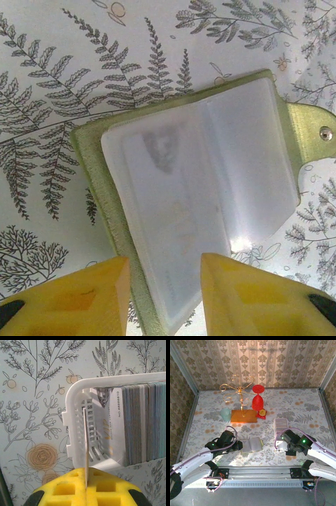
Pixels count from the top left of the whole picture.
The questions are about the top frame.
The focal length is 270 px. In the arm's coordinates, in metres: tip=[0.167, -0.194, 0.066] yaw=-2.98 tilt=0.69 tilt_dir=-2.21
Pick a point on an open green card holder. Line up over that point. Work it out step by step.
Open green card holder: at (214, 176)
Where the gripper would land: (138, 252)
Error right in the picture ≈ 0.054 m
Error up in the picture ≈ 0.030 m
Picture right, in the arm's axes = (cos(yaw), sin(yaw)) = (cos(-2.98), sin(-2.98)) = (-0.987, -0.161)
Picture up, in the arm's axes = (-sin(yaw), cos(yaw)) = (0.161, -0.987)
Move = error right × picture right + error up × picture up = 0.054 × (-0.987, -0.161) + 0.030 × (0.161, -0.987) = (-0.048, -0.038) m
Target = tip + move = (0.167, -0.194) + (-0.048, -0.038) = (0.119, -0.232) m
Distance to move = √((-0.048)² + (-0.038)²) = 0.061 m
Already lined up (within 0.02 m)? 0.061 ≥ 0.02, so no
